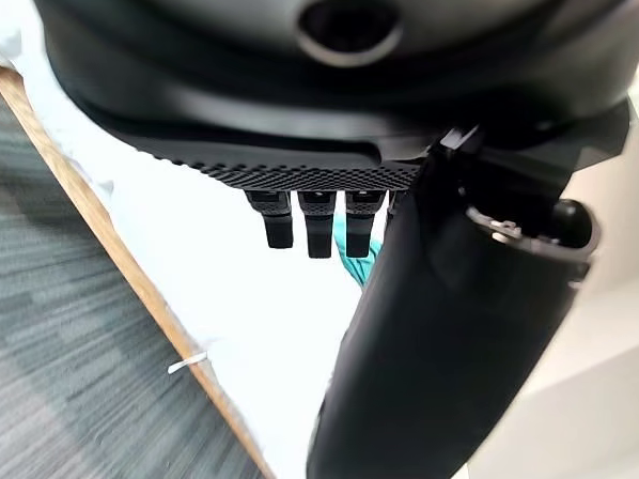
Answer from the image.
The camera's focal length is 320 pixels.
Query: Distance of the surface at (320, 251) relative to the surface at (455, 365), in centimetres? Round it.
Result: 14 centimetres
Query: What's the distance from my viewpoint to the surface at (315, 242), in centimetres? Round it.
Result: 19 centimetres
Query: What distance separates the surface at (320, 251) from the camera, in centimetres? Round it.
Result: 19 centimetres
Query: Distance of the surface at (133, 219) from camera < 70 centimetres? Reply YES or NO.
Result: YES
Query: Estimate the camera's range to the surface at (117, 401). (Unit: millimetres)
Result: 765 millimetres
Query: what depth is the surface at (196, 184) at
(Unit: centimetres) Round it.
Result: 56 centimetres
